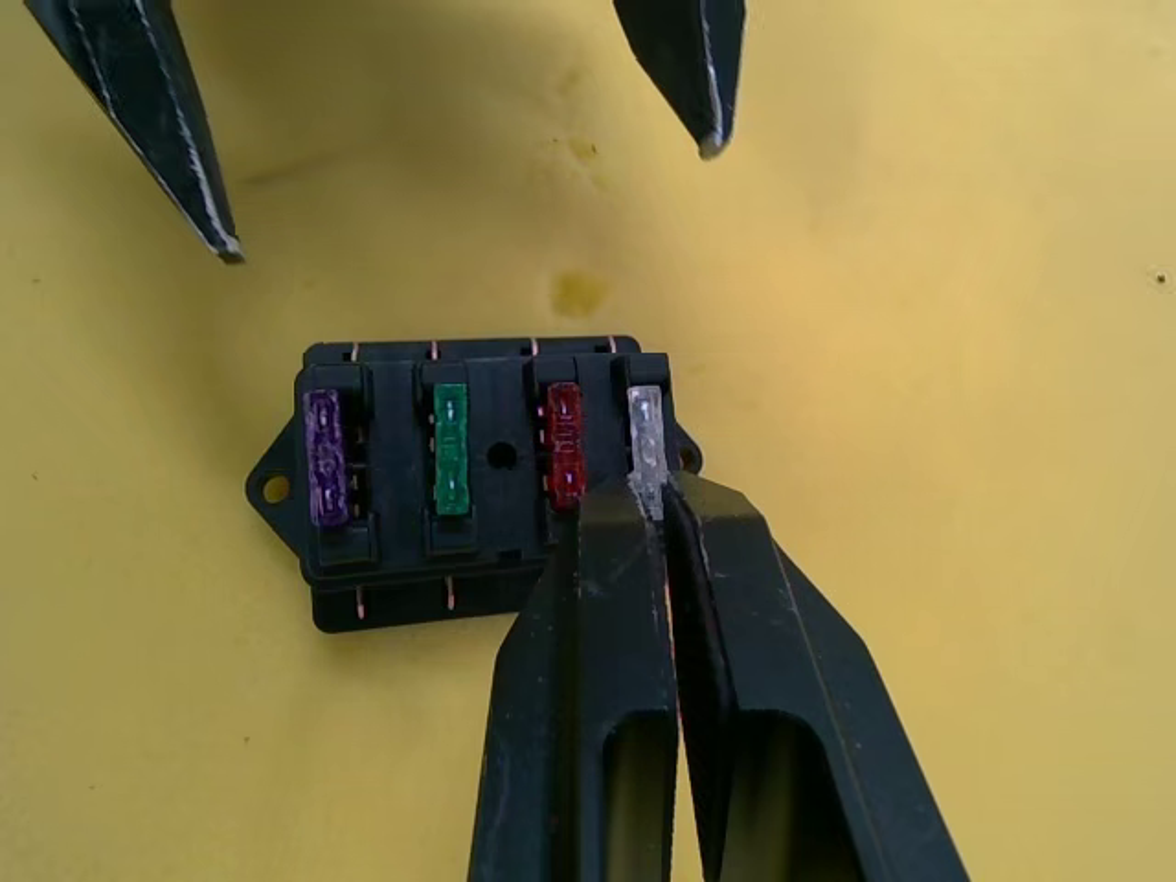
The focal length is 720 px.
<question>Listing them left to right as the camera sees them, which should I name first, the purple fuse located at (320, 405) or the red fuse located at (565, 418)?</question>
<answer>the purple fuse</answer>
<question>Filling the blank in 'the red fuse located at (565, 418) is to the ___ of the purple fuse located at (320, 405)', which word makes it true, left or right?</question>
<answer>right</answer>
